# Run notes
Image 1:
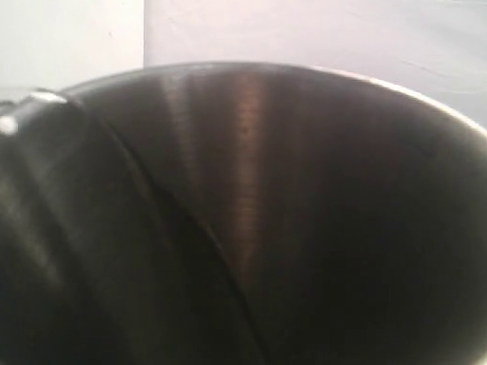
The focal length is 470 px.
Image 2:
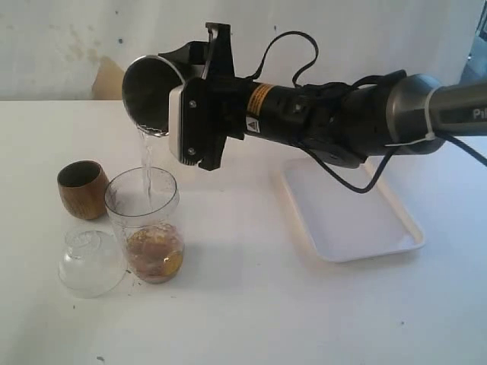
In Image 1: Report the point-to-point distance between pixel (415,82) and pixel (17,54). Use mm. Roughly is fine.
About 444 millimeters.
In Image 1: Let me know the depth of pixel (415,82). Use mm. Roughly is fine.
About 573 millimeters.
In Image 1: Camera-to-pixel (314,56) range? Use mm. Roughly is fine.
About 646 millimeters.
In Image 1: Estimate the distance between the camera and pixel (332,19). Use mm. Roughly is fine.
About 663 millimeters.
